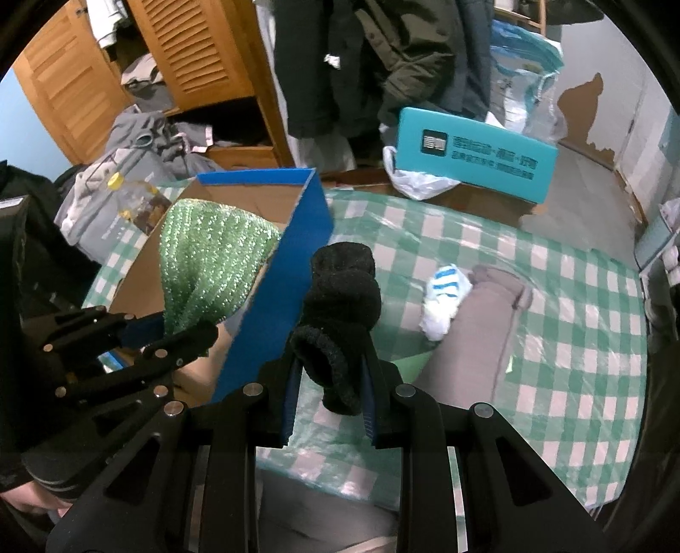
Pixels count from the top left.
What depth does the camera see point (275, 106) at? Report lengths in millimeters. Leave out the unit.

697

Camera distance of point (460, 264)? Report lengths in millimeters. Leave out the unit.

333

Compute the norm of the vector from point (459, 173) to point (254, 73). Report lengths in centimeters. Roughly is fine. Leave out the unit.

63

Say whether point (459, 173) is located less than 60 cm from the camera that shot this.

Yes.

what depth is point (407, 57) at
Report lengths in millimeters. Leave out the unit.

360

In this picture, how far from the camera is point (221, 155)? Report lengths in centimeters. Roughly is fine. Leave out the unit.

92

